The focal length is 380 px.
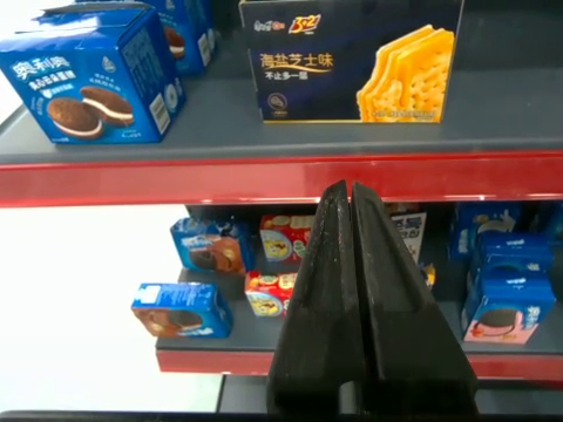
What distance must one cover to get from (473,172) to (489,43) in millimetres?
236

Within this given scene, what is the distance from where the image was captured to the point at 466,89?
0.939 ft

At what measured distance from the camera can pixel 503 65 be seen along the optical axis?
1.063ft

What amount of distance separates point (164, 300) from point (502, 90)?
0.52 meters

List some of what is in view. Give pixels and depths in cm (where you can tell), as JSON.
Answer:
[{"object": "red shelf lip", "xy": [330, 175]}, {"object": "cracker box", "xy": [352, 60], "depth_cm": 22.5}]

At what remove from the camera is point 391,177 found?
0.721 feet

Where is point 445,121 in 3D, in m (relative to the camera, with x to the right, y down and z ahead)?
(0.112, -0.061, 0.251)

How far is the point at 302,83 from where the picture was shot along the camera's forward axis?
0.24 m

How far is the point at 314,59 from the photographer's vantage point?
0.23 m

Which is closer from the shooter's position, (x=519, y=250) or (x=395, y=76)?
(x=395, y=76)

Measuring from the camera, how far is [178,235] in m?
0.68

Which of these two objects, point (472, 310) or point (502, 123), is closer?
point (502, 123)

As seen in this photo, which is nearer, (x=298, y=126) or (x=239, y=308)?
(x=298, y=126)

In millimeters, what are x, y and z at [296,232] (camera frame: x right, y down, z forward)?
(27, 37, 651)

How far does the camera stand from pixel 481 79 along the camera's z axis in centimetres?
30.1

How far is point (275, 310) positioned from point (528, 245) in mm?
407

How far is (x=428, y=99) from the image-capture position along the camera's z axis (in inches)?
9.41

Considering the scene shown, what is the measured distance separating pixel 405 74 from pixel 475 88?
0.10 meters
